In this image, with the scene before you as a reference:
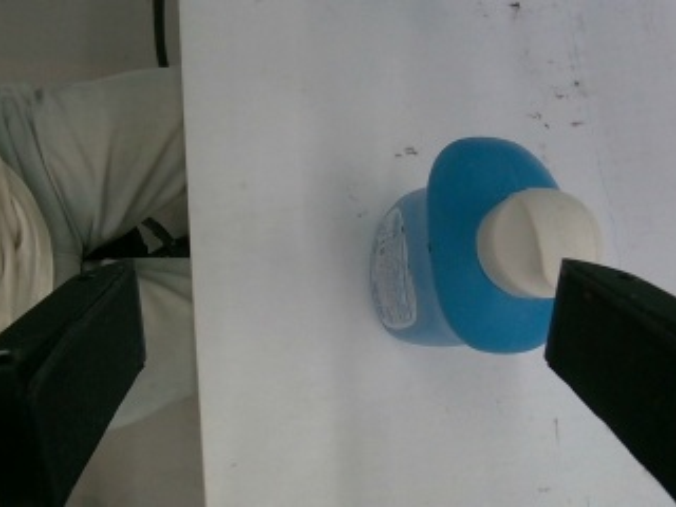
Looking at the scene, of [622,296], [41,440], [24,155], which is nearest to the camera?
[41,440]

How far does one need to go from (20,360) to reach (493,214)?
129mm

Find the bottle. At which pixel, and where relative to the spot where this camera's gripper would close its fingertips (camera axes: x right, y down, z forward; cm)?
[444, 263], offset (3.8, -0.3, 5.3)

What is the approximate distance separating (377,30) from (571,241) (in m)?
0.280

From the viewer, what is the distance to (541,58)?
35.9cm

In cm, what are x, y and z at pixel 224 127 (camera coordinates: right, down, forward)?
(-8.5, -9.4, 33.6)

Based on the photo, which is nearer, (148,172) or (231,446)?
(231,446)

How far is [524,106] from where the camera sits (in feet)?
1.158

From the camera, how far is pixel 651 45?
36.6cm

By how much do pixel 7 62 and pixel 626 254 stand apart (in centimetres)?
124.4

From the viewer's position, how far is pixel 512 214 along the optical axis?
0.139 metres

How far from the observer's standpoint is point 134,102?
1.533 feet

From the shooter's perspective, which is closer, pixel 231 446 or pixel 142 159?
pixel 231 446

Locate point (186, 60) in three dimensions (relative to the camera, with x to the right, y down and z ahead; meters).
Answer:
(-0.116, -0.148, 0.342)

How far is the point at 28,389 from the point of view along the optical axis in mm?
57

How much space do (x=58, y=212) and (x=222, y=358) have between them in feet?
0.917

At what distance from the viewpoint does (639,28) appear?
1.206ft

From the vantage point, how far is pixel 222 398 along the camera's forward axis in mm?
310
